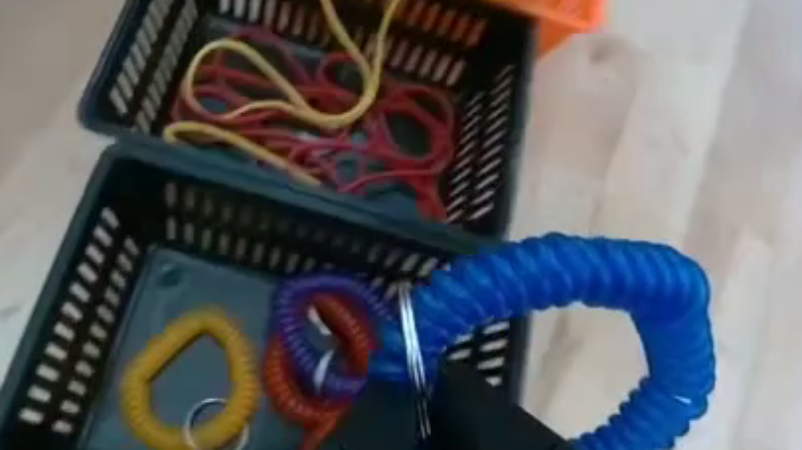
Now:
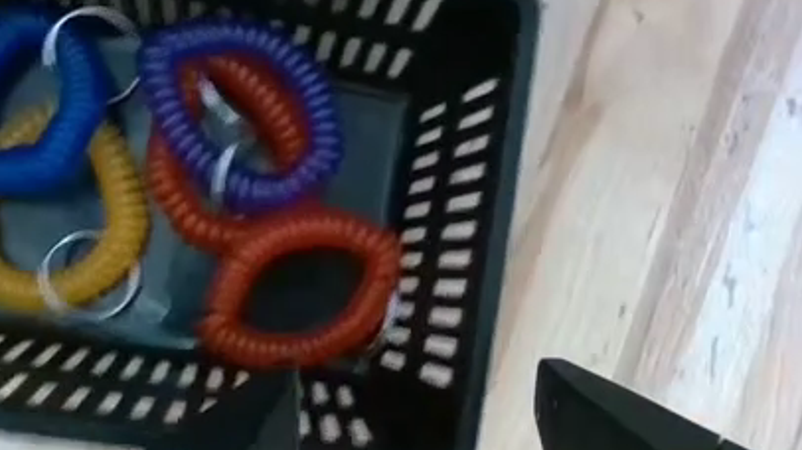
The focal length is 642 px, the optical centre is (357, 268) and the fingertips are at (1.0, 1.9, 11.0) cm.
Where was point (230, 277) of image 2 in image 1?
[314, 444]
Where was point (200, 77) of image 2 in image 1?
[309, 305]
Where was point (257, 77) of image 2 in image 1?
[346, 310]
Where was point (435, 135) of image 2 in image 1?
[465, 353]
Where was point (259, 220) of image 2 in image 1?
[340, 404]
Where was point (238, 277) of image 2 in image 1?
[318, 443]
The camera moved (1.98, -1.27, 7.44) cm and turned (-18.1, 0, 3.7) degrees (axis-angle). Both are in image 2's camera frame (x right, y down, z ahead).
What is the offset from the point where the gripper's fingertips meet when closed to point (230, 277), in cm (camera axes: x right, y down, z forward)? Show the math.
Match in image 1: (314, 444)
Lens distortion: small
With the camera's turn undone = (314, 444) rotated by (18.1, 0, -3.7) degrees = (320, 239)
Shift in x = 320 - 230 = 90 px
Pixels from centre = 320 - 357 = -37 px
Depth = (focal length * move right - pixels from centre * move ahead) / shift = (642 * 1.98 - (-37) * 7.44) / 90 = (1271.16 - (-275.28)) / 90 = 1546.44 / 90 = 17.2 cm
Right of the camera = (x - centre x) * depth / focal length = (230 - 357) * 17.2 / 642 = -3.4 cm
Down from the camera = (y - centre y) * depth / focal length = (277 - 268) * 17.2 / 642 = 0.2 cm
From the fingertips = (right, down, depth) - fingertips = (-3.4, 0.2, 17.2) - (1.0, 1.9, 11.0) = (-4.4, -1.7, 6.2) cm
Between the fingers? no
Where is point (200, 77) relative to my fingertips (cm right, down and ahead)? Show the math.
Match in image 1: (309, 305)
Lens distortion: small
With the camera's turn undone = (309, 305) rotated by (18.1, 0, -3.7) degrees = (303, 102)
Shift in x = 303 - 200 = 103 px
Pixels from centre = 303 - 357 = -54 px
Depth = (focal length * move right - pixels from centre * move ahead) / shift = (642 * 1.98 - (-54) * 7.44) / 103 = (1271.16 - (-401.76)) / 103 = 1672.92 / 103 = 16.2 cm
Right of the camera = (x - centre x) * depth / focal length = (200 - 357) * 16.2 / 642 = -4.0 cm
Down from the camera = (y - centre y) * depth / focal length = (77 - 268) * 16.2 / 642 = -4.8 cm
From the fingertips = (right, down, depth) - fingertips = (-4.0, -4.8, 16.2) - (1.0, 1.9, 11.0) = (-5.0, -6.7, 5.2) cm
Between the fingers? no
